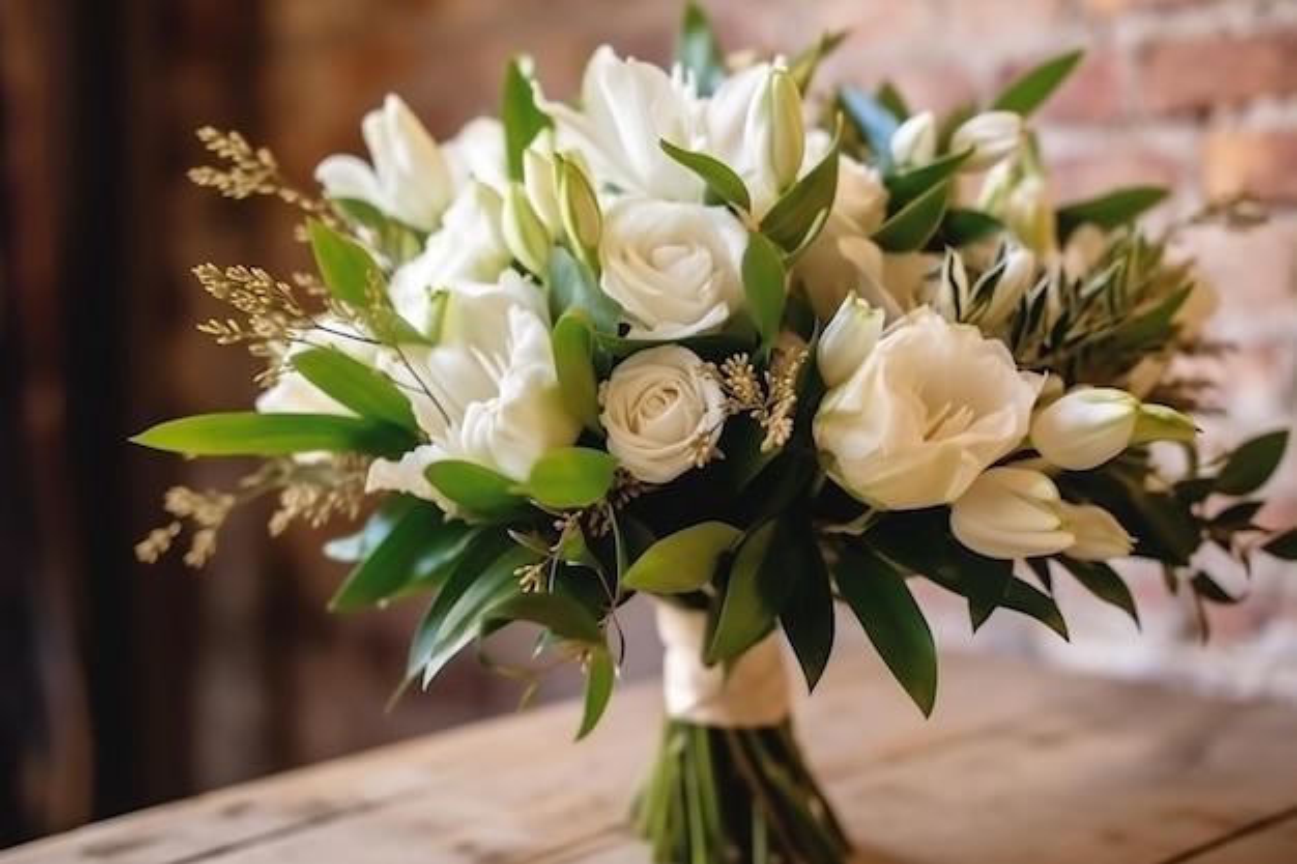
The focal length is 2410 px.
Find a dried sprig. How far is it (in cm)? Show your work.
Location: (278, 475)
Endpoints: (135, 545), (367, 471)
Size in pixels = √((367 − 135)² + (545 − 471)²) = 244 px
True size ≈ 8.3 cm
Depth = focal length × true size / size in pixels = 2410 × 8.3 / 244 = 82.0 cm
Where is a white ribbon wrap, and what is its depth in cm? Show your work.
Location: (717, 682)
Endpoints: (657, 632), (788, 713)
Size in pixels = √((788 − 657)² + (713 − 632)²) = 154 px
True size ≈ 5.6 cm
Depth = focal length × true size / size in pixels = 2410 × 5.6 / 154 = 87.6 cm
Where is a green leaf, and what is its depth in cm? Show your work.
Location: (276, 436)
Endpoints: (131, 438), (417, 440)
Size in pixels = √((417 − 131)² + (440 − 438)²) = 286 px
True size ≈ 9.3 cm
Depth = focal length × true size / size in pixels = 2410 × 9.3 / 286 = 78.4 cm
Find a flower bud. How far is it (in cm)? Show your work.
Location: (775, 129)
Endpoints: (775, 65), (777, 191)
Size in pixels = √((777 − 775)² + (191 − 65)²) = 126 px
True size ≈ 4.0 cm
Depth = focal length × true size / size in pixels = 2410 × 4.0 / 126 = 76.5 cm
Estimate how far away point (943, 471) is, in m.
0.721
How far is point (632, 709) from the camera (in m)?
1.098
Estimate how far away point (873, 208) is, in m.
0.810
